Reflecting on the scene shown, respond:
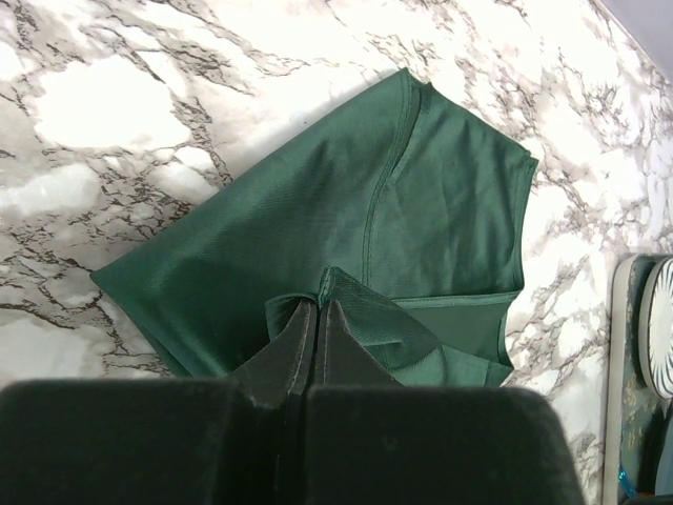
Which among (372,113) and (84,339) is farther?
(372,113)

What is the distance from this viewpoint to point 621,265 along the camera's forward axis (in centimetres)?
51.2

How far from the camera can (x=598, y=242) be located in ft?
1.563

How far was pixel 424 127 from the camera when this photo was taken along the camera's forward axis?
0.926 feet

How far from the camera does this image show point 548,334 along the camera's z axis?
411 millimetres

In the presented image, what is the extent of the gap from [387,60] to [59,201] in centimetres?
20.4

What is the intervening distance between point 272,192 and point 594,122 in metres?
0.424

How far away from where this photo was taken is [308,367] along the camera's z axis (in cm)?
8.8

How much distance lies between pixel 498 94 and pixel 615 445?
18.05 inches

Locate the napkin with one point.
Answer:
(321, 301)

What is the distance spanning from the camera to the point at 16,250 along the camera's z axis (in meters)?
0.155

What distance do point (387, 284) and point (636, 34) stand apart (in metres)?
0.522

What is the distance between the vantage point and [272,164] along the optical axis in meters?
0.204

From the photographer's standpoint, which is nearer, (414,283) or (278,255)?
(278,255)

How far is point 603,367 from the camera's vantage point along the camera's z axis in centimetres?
50.1

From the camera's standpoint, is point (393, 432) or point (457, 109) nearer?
point (393, 432)

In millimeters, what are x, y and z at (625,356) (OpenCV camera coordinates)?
(359, 124, 512)

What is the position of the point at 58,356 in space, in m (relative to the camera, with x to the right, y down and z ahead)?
(-0.113, 0.040, 0.164)
